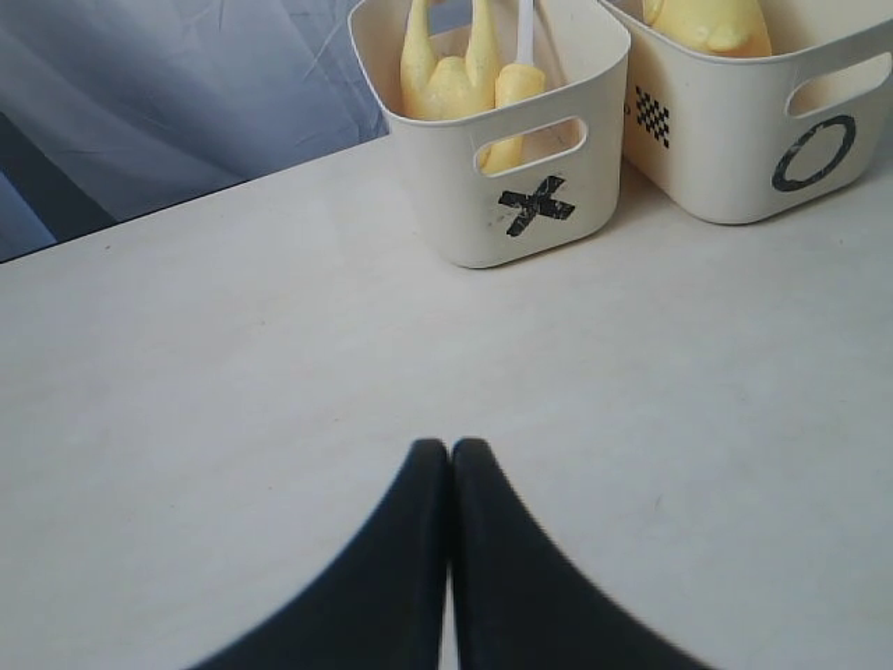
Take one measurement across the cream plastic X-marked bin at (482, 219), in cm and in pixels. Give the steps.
Actual size ≈ 16.2 cm
Edge pixels: (391, 134), (621, 134)
Apparent size = 621 − 391 = 230 px
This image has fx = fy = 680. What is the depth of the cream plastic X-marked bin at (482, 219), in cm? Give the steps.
Depth = focal length × actual size ÷ apparent size = 680 × 16.2 ÷ 230 = 47.9 cm
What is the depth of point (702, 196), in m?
0.52
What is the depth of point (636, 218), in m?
0.55
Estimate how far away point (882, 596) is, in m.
0.34
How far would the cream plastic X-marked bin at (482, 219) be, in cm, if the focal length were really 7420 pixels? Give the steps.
Depth = focal length × actual size ÷ apparent size = 7420 × 16.2 ÷ 230 = 522.6 cm
